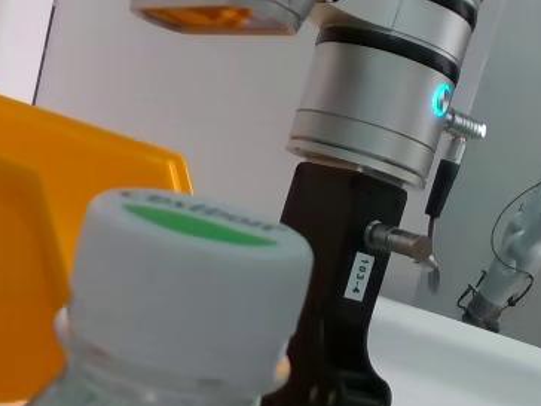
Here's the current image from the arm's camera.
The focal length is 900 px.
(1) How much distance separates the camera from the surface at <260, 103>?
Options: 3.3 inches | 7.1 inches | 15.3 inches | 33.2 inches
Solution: 33.2 inches
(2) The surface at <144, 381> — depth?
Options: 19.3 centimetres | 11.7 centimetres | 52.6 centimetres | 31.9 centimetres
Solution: 11.7 centimetres
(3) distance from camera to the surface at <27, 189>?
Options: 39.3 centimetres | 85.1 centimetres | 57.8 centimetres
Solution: 39.3 centimetres
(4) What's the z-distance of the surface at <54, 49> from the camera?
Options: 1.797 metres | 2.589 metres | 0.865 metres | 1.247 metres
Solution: 0.865 metres
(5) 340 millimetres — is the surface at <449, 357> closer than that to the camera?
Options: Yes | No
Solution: No
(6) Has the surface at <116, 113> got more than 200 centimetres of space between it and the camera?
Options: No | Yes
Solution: No
